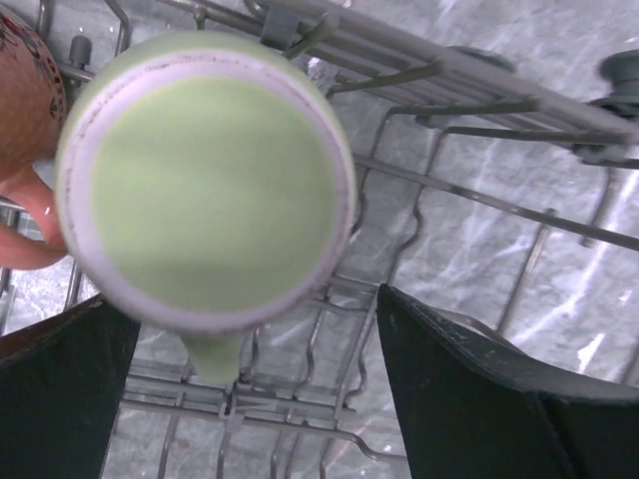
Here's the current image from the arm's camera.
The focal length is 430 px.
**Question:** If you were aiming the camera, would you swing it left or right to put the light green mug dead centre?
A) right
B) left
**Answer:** B

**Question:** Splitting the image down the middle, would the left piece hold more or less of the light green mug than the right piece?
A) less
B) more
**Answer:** B

